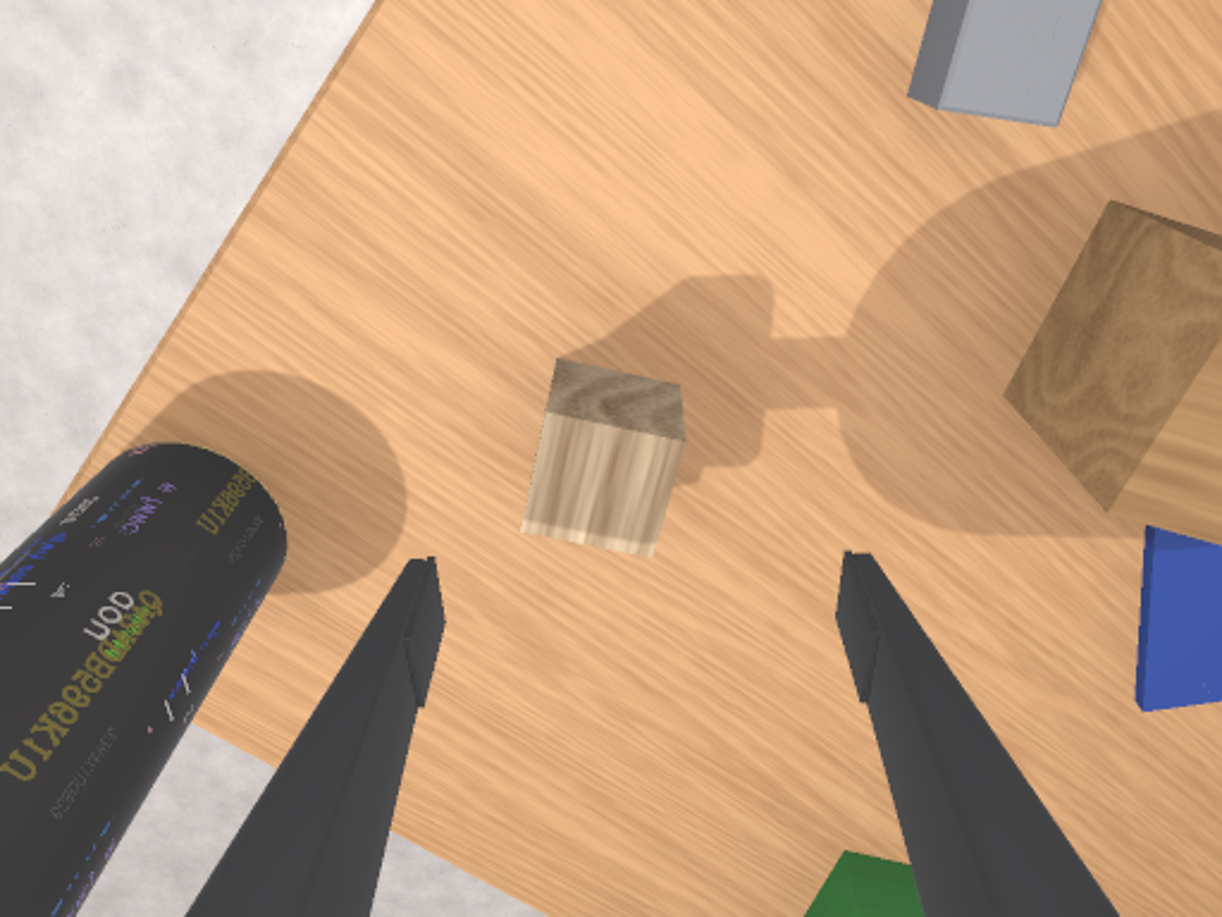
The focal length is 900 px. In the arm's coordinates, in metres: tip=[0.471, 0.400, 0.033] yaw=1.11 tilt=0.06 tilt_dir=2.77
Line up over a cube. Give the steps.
Cube: pixel (605, 459)
Where the gripper would land: (637, 495)
Gap right in the image ≈ -0.007 m
Gap up in the image ≈ 0.009 m
Image right, in the arm's axes = (cos(yaw), sin(yaw)) = (cos(1.11), sin(1.11)) = (0.445, 0.896)
Image up, in the arm's axes = (-sin(yaw), cos(yaw)) = (-0.896, 0.445)
Move = gap right × image right + gap up × image up = -0.007 × (0.445, 0.896) + 0.009 × (-0.896, 0.445) = (-0.011, -0.002) m
New position = tip + move = (0.471, 0.400) + (-0.011, -0.002) = (0.460, 0.398) m
Distance to move = √((-0.011)² + (-0.002)²) = 0.011 m
Lined up before moving (within 0.02 m)? 0.011 < 0.02, so yes
